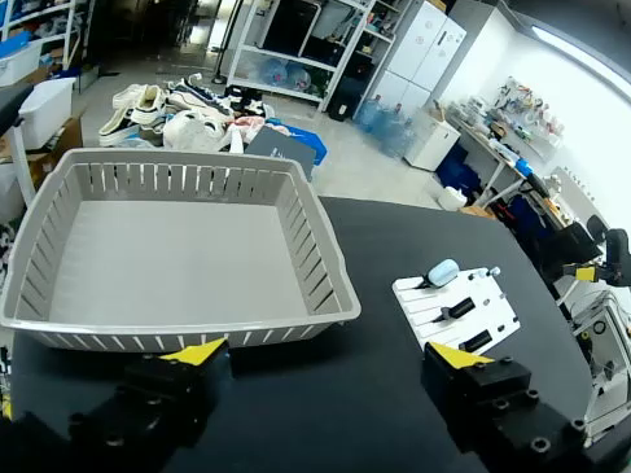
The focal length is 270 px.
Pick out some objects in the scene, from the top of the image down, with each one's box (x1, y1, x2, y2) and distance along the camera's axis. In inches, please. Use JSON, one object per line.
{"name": "white refrigerator", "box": [365, 0, 465, 117], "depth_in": 98.8}
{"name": "white shoe", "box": [111, 84, 146, 109], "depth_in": 30.0}
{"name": "white shoe", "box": [131, 86, 166, 124], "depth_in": 25.7}
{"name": "clear water bottle", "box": [354, 95, 382, 133], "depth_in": 120.0}
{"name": "white shoe", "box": [98, 106, 139, 146], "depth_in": 25.9}
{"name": "white cabinet", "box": [404, 110, 460, 171], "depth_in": 104.8}
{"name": "white slotted board", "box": [393, 268, 520, 354], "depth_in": 17.6}

